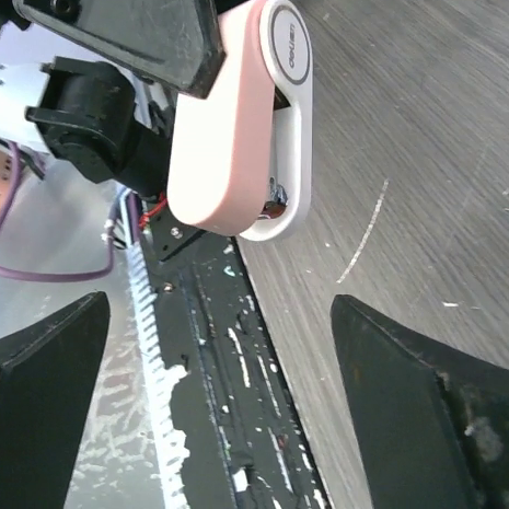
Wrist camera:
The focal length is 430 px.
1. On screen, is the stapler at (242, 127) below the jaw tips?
no
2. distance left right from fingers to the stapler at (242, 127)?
right: 0.6 cm
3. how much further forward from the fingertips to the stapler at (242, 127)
0.5 cm
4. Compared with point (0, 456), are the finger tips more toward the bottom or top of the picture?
top
